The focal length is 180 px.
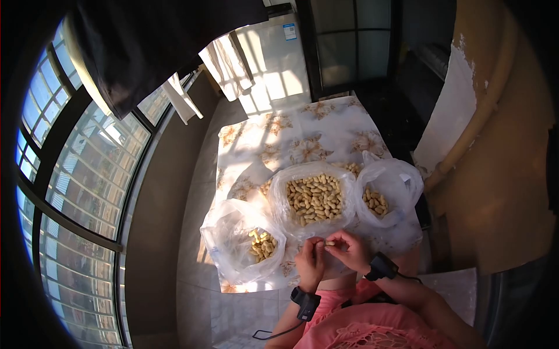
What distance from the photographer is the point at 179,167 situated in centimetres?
116.7

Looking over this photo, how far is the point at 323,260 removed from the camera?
37.4 cm

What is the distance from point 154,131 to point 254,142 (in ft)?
3.293

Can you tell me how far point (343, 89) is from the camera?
4.329 ft

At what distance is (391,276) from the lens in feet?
0.925

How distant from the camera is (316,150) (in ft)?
1.910

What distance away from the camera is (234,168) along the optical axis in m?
0.607

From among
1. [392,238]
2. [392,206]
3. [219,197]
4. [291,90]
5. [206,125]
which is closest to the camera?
[392,238]

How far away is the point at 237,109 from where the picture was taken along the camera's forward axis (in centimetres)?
173.3

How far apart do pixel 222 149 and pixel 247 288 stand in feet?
1.709

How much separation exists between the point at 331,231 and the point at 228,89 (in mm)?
997

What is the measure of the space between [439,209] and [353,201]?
596mm

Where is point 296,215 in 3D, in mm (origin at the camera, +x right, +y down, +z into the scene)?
(20, 118, 459)

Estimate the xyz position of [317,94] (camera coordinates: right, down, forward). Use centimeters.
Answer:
(22.2, -59.5, 128.6)

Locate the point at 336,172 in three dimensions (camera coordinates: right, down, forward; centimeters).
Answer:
(10.8, 0.3, 40.4)

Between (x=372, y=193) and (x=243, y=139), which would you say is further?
(x=243, y=139)

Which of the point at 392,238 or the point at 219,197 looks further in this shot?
the point at 219,197

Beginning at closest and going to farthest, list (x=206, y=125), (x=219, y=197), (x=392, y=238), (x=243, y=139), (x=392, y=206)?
(x=392, y=238) → (x=392, y=206) → (x=219, y=197) → (x=243, y=139) → (x=206, y=125)

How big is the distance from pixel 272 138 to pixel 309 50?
810mm

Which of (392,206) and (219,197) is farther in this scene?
(219,197)

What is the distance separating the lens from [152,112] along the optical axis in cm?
146.4

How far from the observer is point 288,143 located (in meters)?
0.623

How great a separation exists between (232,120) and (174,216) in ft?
3.449
